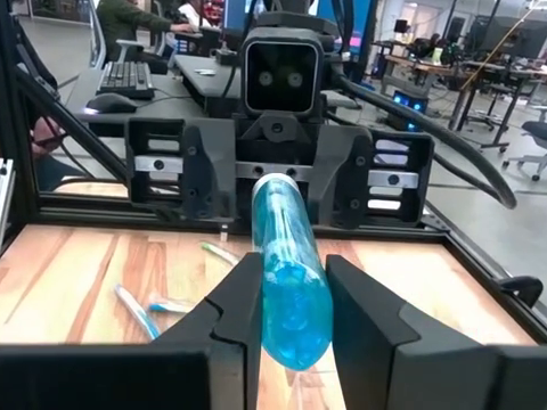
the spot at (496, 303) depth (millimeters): 576
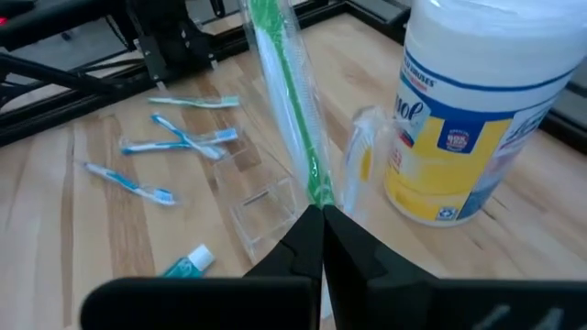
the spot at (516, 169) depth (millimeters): 343
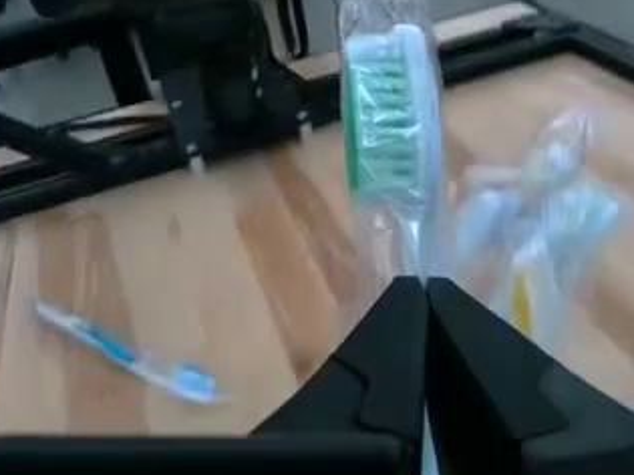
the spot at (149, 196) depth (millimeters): 591
